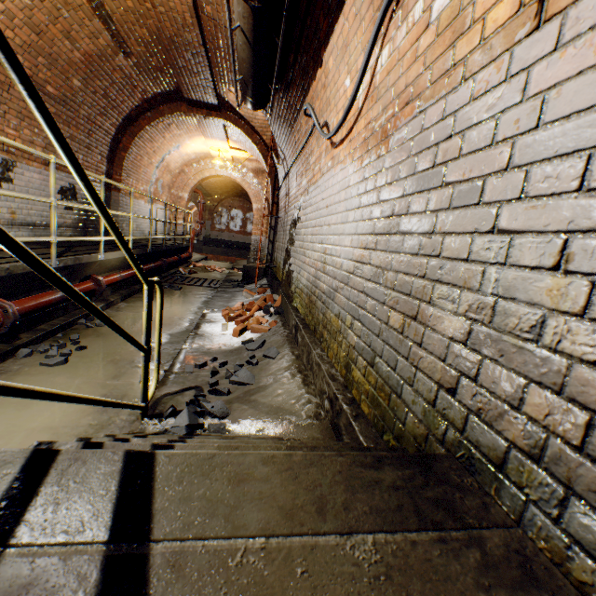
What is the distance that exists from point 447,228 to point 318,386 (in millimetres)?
1598

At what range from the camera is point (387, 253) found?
161cm

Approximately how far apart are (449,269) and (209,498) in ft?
3.45

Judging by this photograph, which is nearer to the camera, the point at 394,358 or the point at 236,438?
the point at 394,358

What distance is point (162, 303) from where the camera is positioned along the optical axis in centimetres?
246

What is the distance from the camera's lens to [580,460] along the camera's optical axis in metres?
0.64

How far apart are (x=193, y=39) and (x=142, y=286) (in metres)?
4.95

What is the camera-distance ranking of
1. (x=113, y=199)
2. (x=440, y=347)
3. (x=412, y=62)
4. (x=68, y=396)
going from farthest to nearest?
1. (x=113, y=199)
2. (x=412, y=62)
3. (x=68, y=396)
4. (x=440, y=347)

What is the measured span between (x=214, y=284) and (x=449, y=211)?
8.47 m

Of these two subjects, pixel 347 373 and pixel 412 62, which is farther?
pixel 347 373

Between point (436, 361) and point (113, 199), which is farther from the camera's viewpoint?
point (113, 199)

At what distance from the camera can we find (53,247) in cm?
378

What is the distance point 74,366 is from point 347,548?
3598 millimetres

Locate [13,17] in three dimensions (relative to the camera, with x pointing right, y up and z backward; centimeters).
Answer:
(-373, 369, -391)

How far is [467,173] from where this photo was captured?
1056 millimetres

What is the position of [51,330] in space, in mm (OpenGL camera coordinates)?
(-3156, -412, -3818)

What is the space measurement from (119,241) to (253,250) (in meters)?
13.5

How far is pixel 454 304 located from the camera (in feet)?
3.48

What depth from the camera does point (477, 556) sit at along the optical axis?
0.67 meters

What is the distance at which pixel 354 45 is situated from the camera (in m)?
2.28

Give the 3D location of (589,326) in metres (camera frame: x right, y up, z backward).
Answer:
(0.63, -0.06, -0.64)

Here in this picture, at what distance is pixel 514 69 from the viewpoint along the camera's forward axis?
35.0 inches

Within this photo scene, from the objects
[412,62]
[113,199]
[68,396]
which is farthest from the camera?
[113,199]
